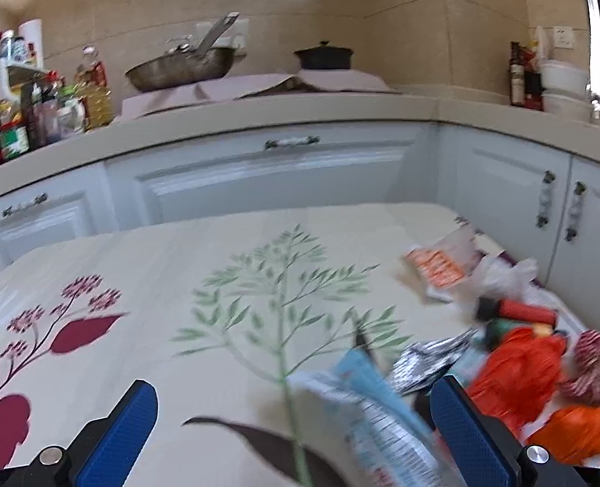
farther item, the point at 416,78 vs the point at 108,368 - The point at 416,78.
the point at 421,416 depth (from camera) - 169 mm.
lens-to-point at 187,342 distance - 244 mm.
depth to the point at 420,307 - 270 mm.
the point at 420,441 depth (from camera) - 127 mm.
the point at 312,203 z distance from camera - 789 mm.
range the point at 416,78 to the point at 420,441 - 1143 mm.
